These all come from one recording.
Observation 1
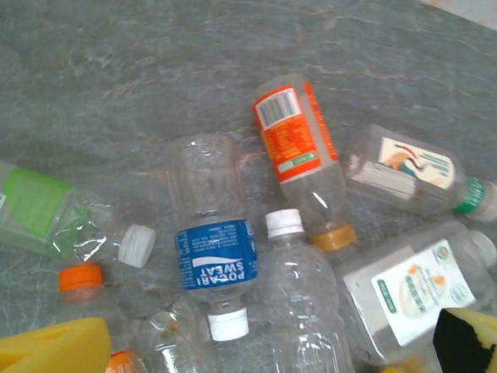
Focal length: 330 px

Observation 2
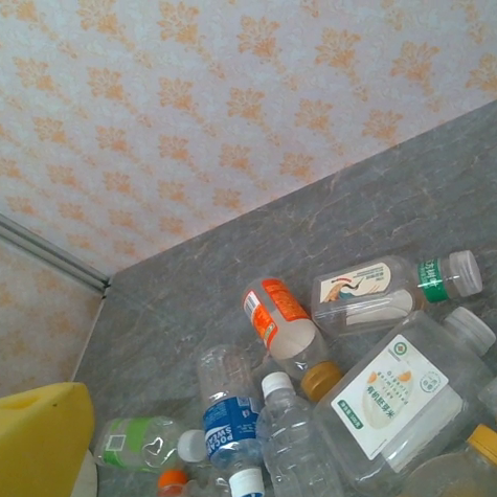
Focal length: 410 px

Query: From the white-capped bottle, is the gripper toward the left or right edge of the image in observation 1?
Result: left
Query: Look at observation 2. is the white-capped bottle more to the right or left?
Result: right
